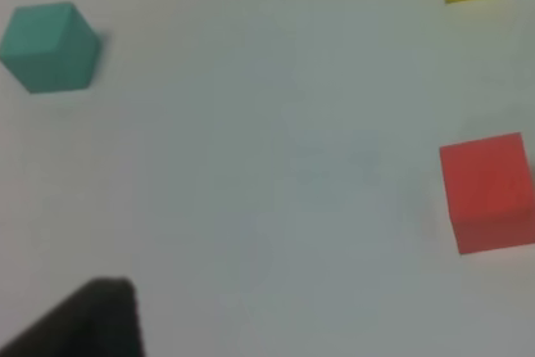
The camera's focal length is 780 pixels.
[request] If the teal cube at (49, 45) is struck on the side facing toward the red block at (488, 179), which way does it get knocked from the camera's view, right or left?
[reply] Left.
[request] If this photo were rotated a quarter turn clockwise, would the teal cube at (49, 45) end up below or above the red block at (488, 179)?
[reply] Above.
